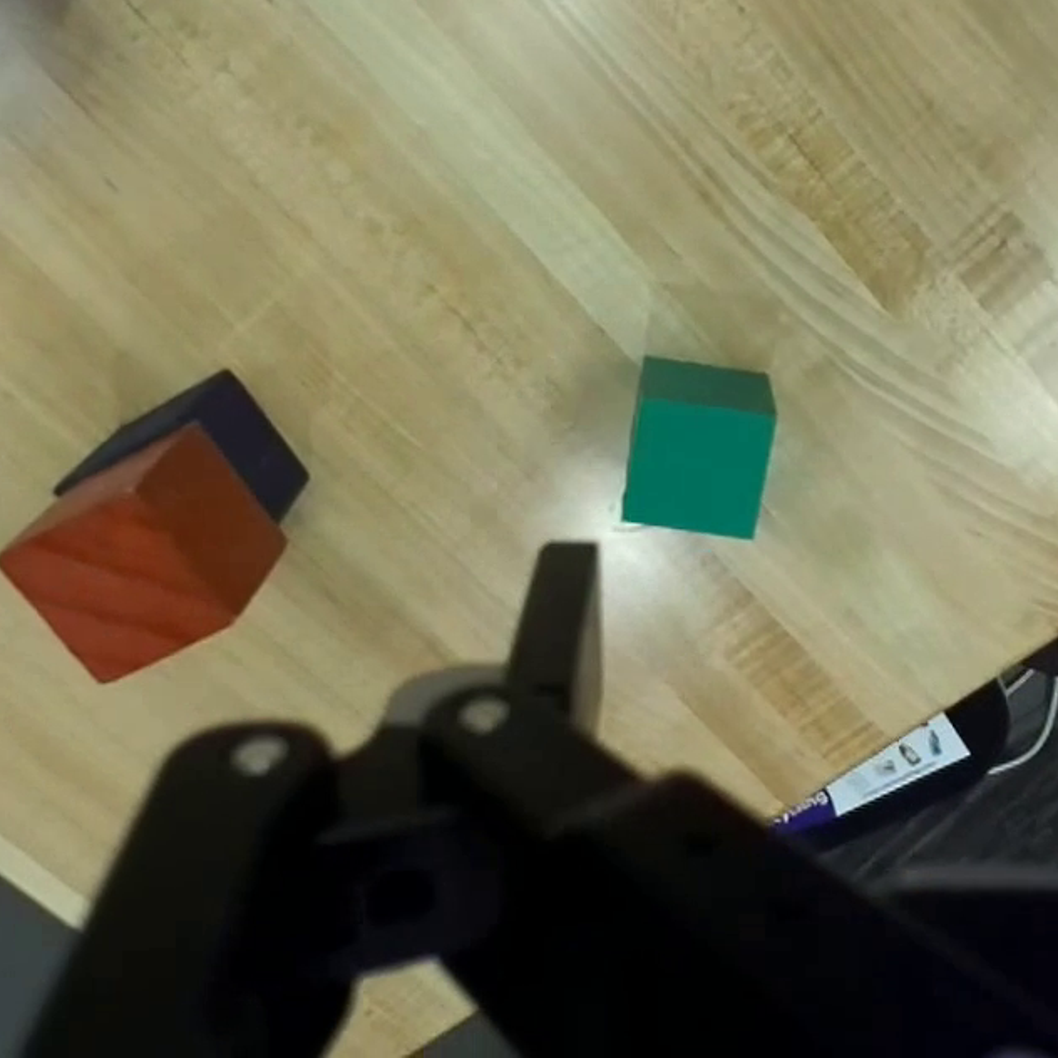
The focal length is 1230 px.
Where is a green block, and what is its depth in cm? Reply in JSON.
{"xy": [707, 410], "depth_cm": 38.7}
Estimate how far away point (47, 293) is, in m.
0.42
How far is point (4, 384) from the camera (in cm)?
43.1
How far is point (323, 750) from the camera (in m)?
0.11
